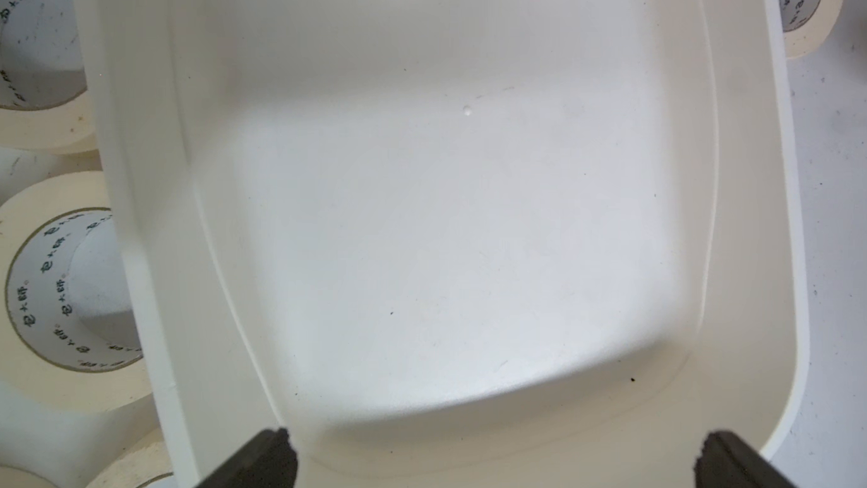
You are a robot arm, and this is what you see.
left or right to line up w/ the masking-tape roll located at [42, 281]? Left, no doubt.
Forward distance along the gripper's axis, fingertips to the masking-tape roll located at [42, 281]? About 12.8 cm.
